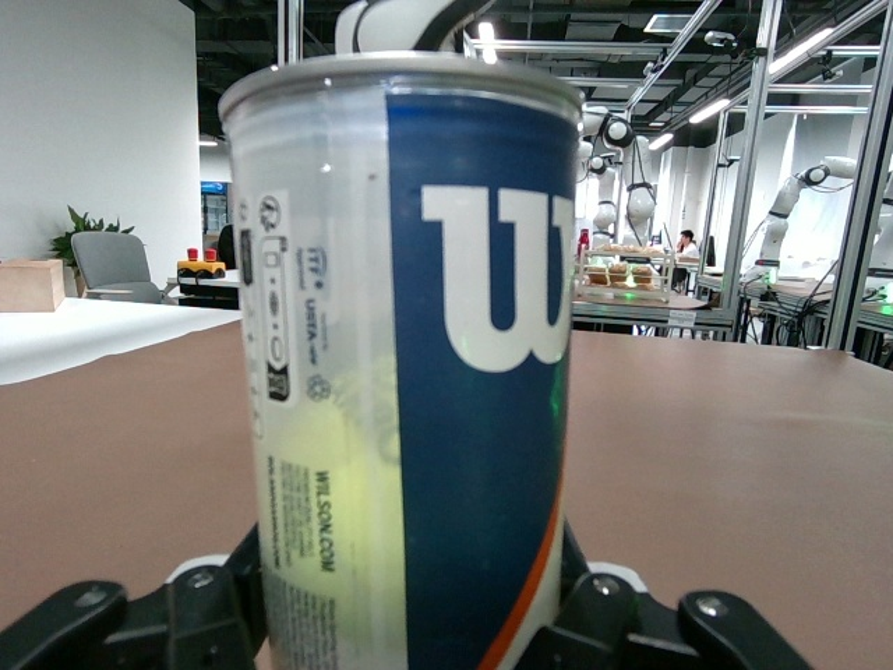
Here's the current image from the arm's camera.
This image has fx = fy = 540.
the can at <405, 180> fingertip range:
4.7 in
